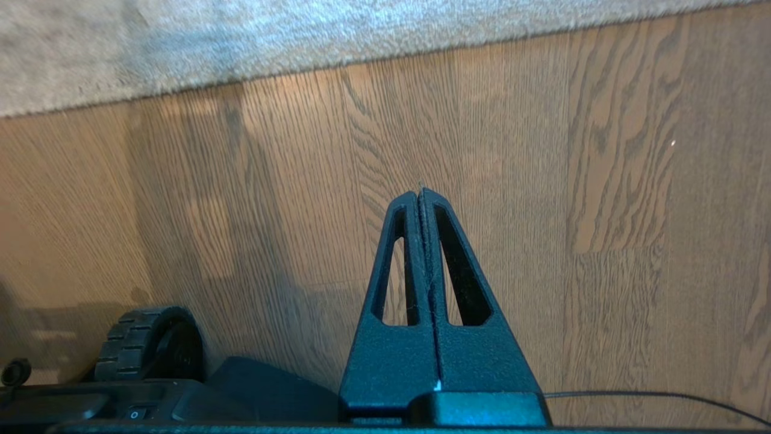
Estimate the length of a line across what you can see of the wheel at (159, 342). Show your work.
Real size ~ 12.4 cm
Endpoints: (103, 344), (201, 342)
Size in the image = sqrt((201 - 103)**2 + (344 - 342)**2) = 98 px
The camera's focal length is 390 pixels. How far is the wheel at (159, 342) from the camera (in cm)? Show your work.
Depth = focal length * real size / size in the image = 390 * 12.4 / 98 = 49.3 cm
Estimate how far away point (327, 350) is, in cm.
56.7
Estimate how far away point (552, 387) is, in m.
0.571
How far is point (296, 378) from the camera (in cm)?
53.5
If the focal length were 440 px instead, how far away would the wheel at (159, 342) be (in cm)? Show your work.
Depth = focal length * real size / size in the image = 440 * 12.4 / 98 = 55.7 cm
